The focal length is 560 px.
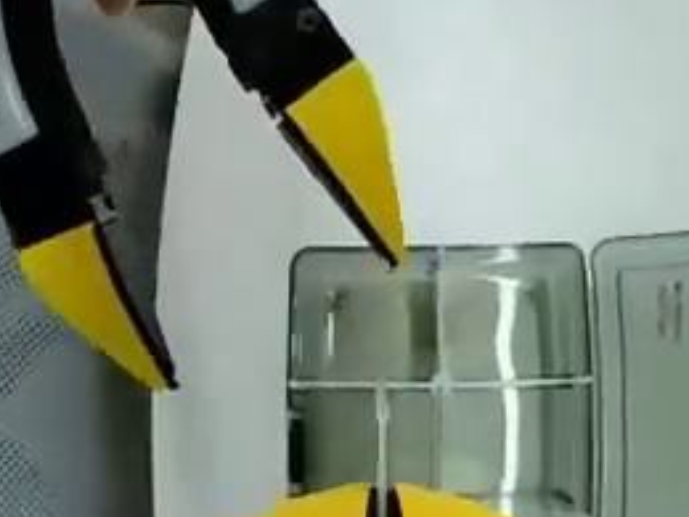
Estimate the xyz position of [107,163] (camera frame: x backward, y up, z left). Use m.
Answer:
(-0.287, 0.052, 0.132)

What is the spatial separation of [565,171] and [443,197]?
0.210 feet

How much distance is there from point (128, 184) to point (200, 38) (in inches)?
3.80

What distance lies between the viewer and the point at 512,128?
271 mm

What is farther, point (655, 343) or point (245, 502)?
point (245, 502)

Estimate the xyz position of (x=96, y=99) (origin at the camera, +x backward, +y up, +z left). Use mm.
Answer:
(-273, 85, 135)

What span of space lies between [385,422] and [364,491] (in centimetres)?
14.6

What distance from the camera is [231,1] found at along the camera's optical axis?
10.9cm

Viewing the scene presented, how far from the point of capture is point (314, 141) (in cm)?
11.9

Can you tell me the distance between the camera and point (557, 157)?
0.27 meters

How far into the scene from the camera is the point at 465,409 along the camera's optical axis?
24.2 centimetres

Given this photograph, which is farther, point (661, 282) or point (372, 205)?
point (661, 282)

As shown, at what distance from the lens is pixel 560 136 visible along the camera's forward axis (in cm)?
26.7

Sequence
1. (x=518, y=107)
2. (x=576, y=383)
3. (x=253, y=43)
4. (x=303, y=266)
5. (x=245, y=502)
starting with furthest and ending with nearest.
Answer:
(x=518, y=107) > (x=245, y=502) > (x=303, y=266) > (x=576, y=383) > (x=253, y=43)

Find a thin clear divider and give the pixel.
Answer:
(382, 436)

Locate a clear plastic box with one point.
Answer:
[491, 361]

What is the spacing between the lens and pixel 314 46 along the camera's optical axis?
0.374 feet

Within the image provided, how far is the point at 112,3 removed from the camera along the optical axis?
5.39 inches

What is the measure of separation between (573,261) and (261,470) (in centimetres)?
16.7
